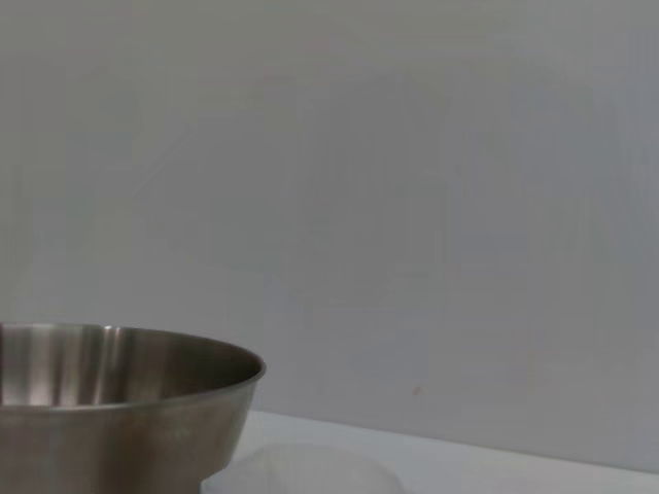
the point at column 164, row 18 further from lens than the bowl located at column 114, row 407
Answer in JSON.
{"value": true}

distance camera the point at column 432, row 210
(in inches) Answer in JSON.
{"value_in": 21.0}

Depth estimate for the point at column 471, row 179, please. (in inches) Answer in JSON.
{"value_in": 20.6}

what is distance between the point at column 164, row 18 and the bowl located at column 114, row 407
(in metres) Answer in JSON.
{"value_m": 0.435}

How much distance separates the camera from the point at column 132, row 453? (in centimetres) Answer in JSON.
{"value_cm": 27.5}

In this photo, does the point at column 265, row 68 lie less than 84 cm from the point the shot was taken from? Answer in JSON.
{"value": true}

